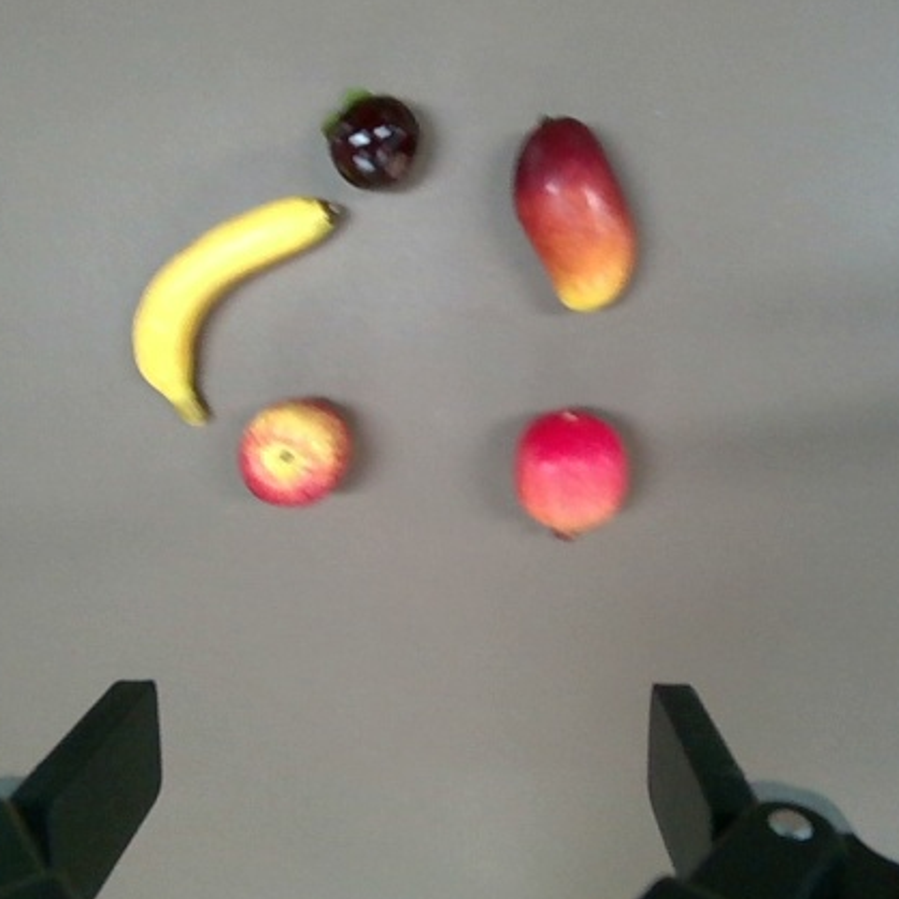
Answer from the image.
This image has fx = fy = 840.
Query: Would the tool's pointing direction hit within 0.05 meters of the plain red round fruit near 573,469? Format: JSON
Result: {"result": false}
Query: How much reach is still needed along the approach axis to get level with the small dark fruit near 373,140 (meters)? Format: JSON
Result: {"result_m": 0.383}
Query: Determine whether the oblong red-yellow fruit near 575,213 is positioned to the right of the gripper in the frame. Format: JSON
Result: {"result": true}
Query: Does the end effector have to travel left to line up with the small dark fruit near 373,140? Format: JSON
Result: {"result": true}
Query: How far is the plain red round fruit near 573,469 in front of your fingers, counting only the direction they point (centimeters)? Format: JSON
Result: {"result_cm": 36.8}
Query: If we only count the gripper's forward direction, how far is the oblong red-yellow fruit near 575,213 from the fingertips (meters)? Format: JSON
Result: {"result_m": 0.360}
